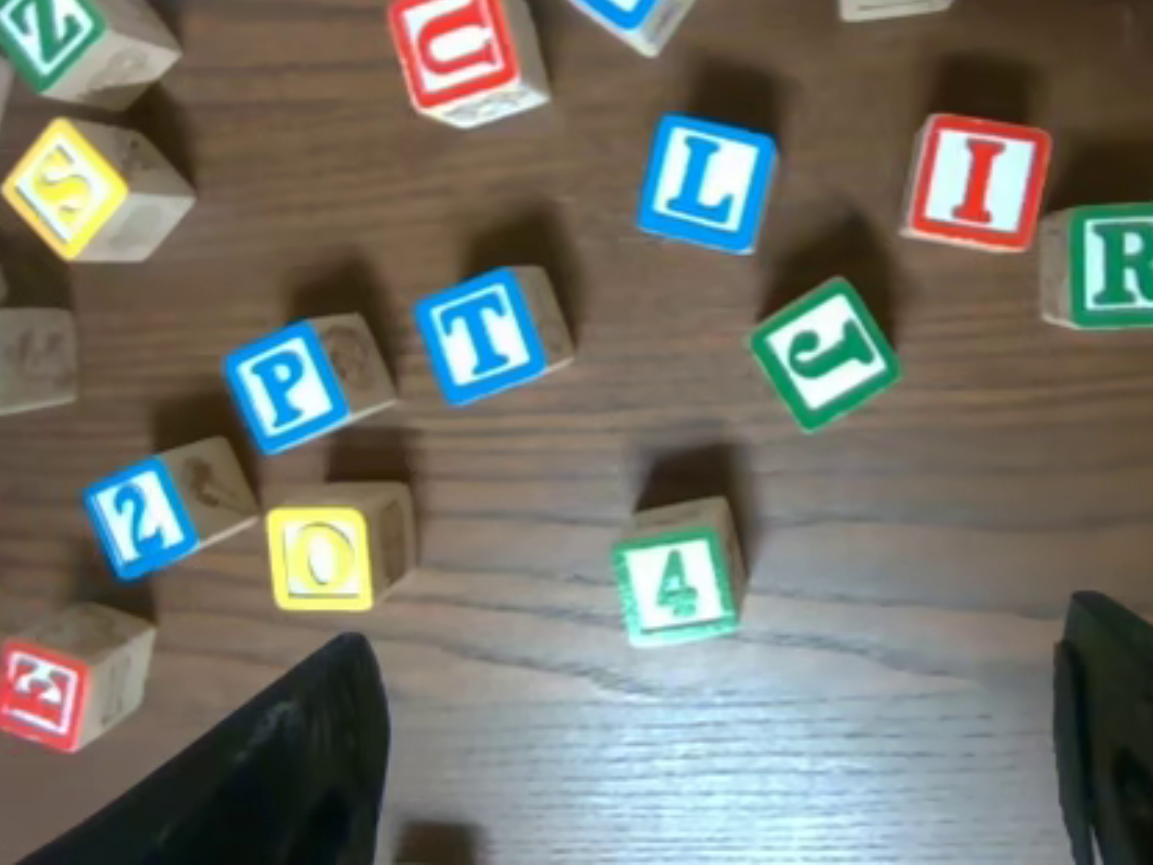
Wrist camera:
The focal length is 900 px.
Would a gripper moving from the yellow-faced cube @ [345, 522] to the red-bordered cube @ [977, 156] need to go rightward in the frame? yes
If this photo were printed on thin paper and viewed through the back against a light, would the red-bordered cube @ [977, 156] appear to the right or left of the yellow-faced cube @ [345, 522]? left
